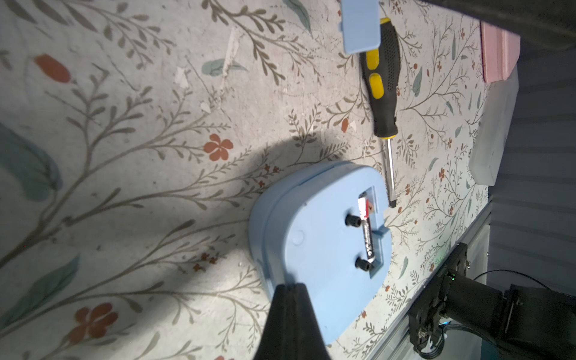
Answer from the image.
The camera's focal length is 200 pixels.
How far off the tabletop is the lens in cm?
10.7 cm

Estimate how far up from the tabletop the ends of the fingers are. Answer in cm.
3.5 cm

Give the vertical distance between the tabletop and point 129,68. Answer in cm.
0.0 cm

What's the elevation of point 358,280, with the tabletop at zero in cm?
3.8 cm

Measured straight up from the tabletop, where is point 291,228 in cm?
3.9 cm

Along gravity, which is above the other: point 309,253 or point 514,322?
Point 514,322

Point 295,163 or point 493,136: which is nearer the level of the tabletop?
Point 295,163

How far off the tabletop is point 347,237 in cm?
3.8 cm

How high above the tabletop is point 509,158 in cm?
2.1 cm

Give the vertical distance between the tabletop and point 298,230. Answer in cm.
3.9 cm

